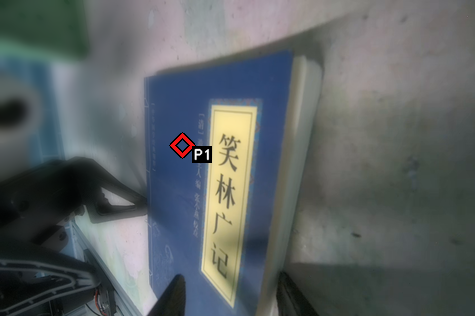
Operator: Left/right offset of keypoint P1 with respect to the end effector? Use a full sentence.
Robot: The horizontal offset in the image from the tool tip to keypoint P1 is 2.6 cm to the left.
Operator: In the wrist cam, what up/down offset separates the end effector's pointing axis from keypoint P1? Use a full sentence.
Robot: The vertical component of keypoint P1's offset from the gripper axis, in the wrist image, is 5.2 cm up.
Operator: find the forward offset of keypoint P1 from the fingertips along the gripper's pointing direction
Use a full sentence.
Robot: Moving straight along its axis, the tool tip reaches the level of keypoint P1 after 4.6 cm.
